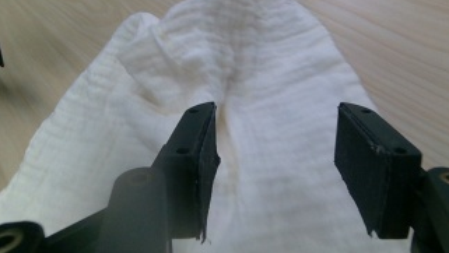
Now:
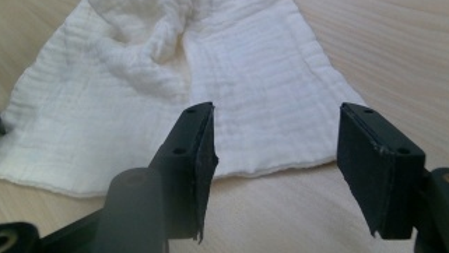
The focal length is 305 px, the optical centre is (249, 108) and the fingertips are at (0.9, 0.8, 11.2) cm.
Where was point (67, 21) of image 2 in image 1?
[91, 69]
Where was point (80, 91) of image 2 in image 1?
[104, 158]
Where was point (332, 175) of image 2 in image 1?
out of view
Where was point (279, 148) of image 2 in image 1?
out of view
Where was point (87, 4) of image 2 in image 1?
[114, 52]
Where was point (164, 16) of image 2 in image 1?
[205, 85]
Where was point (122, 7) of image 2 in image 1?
[156, 69]
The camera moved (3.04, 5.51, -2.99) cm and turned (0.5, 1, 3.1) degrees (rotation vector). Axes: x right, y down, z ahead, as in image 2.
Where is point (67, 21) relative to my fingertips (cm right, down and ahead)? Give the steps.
In image 1: (91, 69)
Lens distortion: small
Corrected for the turn = (91, 69) rotated by (-0.5, -1, -3.1) degrees = (83, 80)
Parallax in y = 80 - 21 = 59 px
Pixels from centre = 80 - 108 = -28 px
Depth = (focal length · move down - pixels from centre · move ahead) / parallax = (305 · 5.51 - (-28) · (-2.99)) / 59 = (1680.55 - 83.72) / 59 = 1596.83 / 59 = 27.1 cm
Right of the camera = (x - centre x) · depth / focal length = (67 - 249) · 27.1 / 305 = -16.2 cm
Down from the camera = (y - centre y) · depth / focal length = (21 - 108) · 27.1 / 305 = -7.7 cm
From the fingertips = (right, down, depth) - fingertips = (-16.2, -7.7, 27.1) - (0.9, 0.8, 11.2) = (-17.1, -8.5, 15.9) cm
Would closing now pinch that exact spot? no
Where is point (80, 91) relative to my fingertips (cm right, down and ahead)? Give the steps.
In image 1: (104, 158)
Lens distortion: small
Corrected for the turn = (104, 158) rotated by (-0.5, -1, -3.1) degrees = (100, 169)
Parallax in y = 169 - 91 = 78 px
Pixels from centre = 169 - 108 = 61 px
Depth = (focal length · move down - pixels from centre · move ahead) / parallax = (305 · 5.51 - 61 · (-2.99)) / 78 = (1680.55 - (-182.39)) / 78 = 1862.94 / 78 = 23.9 cm
Right of the camera = (x - centre x) · depth / focal length = (80 - 249) · 23.9 / 305 = -13.2 cm
Down from the camera = (y - centre y) · depth / focal length = (91 - 108) · 23.9 / 305 = -1.3 cm
From the fingertips = (right, down, depth) - fingertips = (-13.2, -1.3, 23.9) - (0.9, 0.8, 11.2) = (-14.1, -2.1, 12.7) cm
Would closing now pinch that exact spot? no
